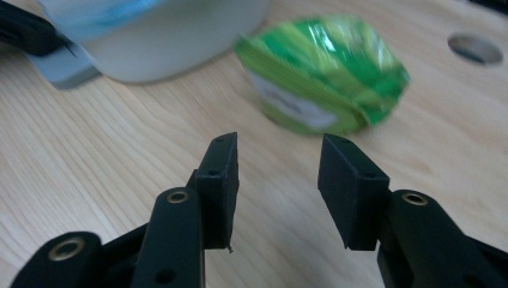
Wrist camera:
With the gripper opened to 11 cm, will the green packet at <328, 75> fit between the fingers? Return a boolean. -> True
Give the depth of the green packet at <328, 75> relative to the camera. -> 145 mm
